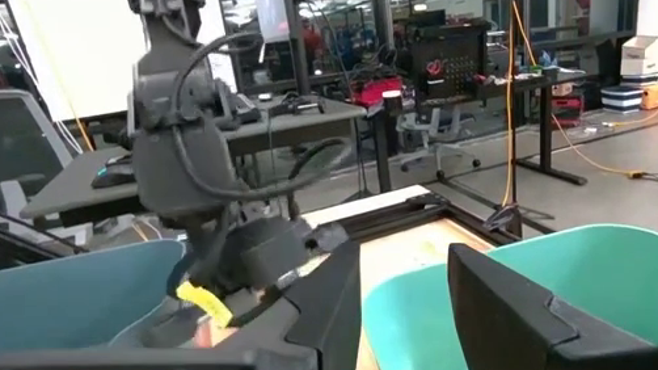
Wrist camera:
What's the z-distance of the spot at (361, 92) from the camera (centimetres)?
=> Roughly 270.5 cm.
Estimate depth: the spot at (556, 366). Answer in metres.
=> Somewhere near 0.053 m.
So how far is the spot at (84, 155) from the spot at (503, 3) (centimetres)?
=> Around 363.6 cm, point to point.
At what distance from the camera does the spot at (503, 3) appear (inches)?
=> I'd estimate 145.7 in.
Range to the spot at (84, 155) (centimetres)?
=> Roughly 140.7 cm from the viewpoint.
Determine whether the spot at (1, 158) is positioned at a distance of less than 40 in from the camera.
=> no
